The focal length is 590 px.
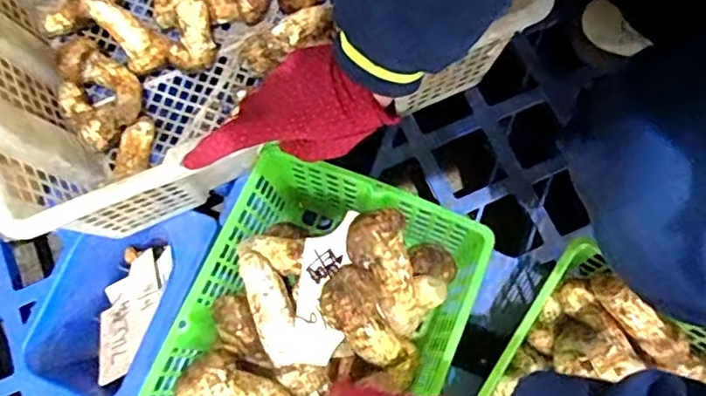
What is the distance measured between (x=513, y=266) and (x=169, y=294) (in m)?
0.345

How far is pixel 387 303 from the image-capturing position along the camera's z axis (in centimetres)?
49.3

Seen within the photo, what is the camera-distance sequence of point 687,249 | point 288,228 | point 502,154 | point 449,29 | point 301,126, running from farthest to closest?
point 502,154, point 288,228, point 301,126, point 449,29, point 687,249

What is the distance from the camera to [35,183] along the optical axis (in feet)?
1.645

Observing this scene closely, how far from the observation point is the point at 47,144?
527 mm

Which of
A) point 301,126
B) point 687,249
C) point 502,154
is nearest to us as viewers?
point 687,249

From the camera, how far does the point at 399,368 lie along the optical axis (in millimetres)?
502

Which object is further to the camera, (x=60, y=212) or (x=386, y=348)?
(x=386, y=348)

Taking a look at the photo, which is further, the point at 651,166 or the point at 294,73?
the point at 294,73

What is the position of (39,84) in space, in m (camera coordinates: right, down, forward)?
(-0.307, -0.112, 0.581)

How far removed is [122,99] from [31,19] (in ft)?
0.516

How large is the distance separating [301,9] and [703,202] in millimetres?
444

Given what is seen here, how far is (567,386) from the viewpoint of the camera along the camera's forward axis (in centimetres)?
32.1

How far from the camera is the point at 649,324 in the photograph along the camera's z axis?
47.4cm

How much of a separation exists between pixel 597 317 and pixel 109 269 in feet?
1.662

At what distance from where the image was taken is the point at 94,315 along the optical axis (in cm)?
66.1

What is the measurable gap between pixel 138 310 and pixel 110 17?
309 millimetres

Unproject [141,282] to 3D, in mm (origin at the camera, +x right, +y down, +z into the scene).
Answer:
(-236, 94, 662)

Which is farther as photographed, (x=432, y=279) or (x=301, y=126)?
(x=432, y=279)

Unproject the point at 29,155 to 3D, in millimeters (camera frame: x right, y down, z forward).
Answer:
(-274, -36, 501)

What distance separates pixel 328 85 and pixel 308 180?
0.144 meters

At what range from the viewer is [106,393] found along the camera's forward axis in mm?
575

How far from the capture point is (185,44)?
0.595 meters
